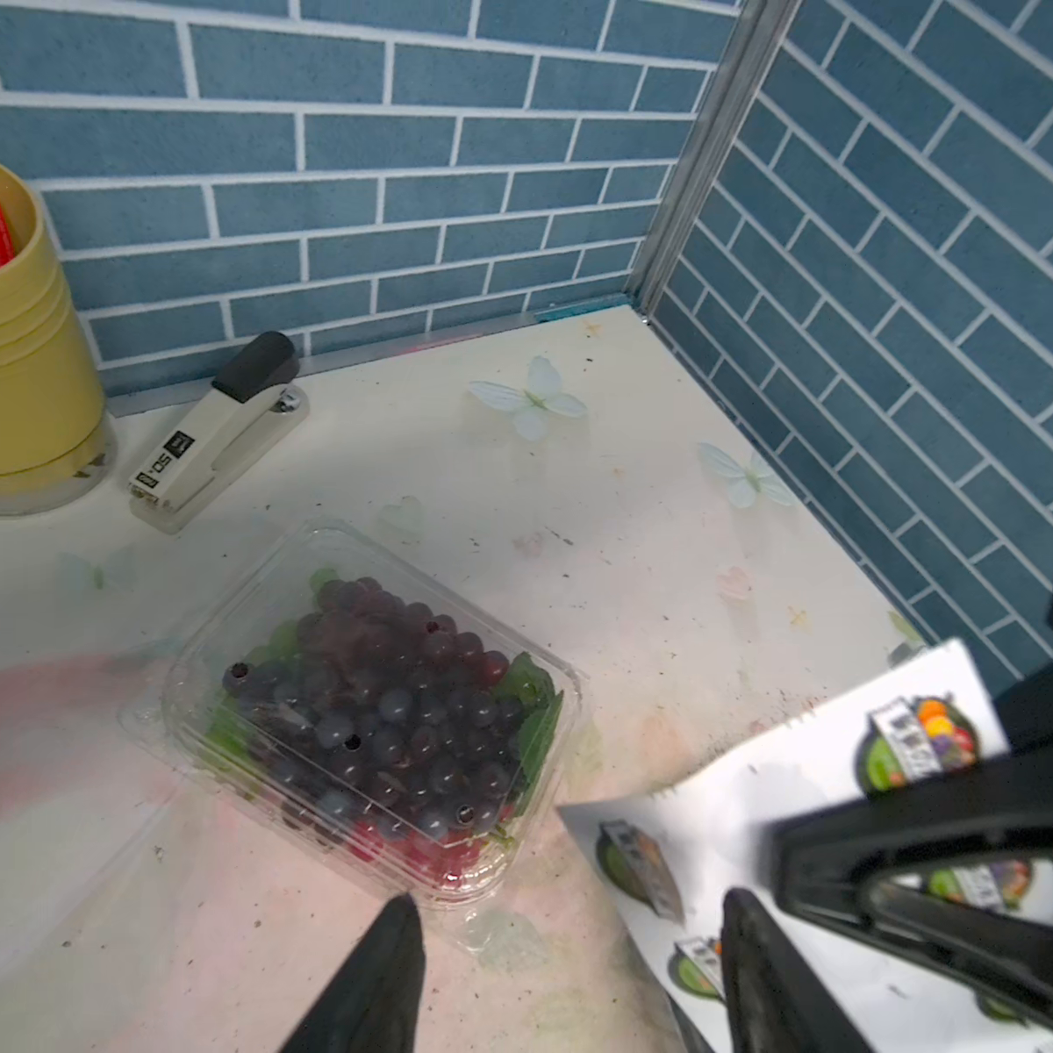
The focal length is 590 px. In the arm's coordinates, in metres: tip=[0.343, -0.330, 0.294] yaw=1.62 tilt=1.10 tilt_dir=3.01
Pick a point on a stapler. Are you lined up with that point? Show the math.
Stapler: at (222, 436)
Going straight down, the gripper lands at: (393, 971)
Gap right in the picture: about -0.163 m
Gap up in the picture: about 0.280 m
Picture right, in the arm's axes = (cos(yaw), sin(yaw)) = (cos(1.62), sin(1.62)) = (-0.049, 0.999)
Picture up, in the arm's axes = (-sin(yaw), cos(yaw)) = (-0.999, -0.049)
Move = gap right * picture right + gap up * picture up = -0.163 * (-0.049, 0.999) + 0.280 * (-0.999, -0.049) = (-0.272, -0.177) m
Goal = tip + move = (0.343, -0.330) + (-0.272, -0.177) = (0.071, -0.507) m
Distance to move = sqrt((-0.272)^2 + (-0.177)^2) = 0.325 m
Lined up (within 0.02 m)? 0.325 >= 0.02, so no
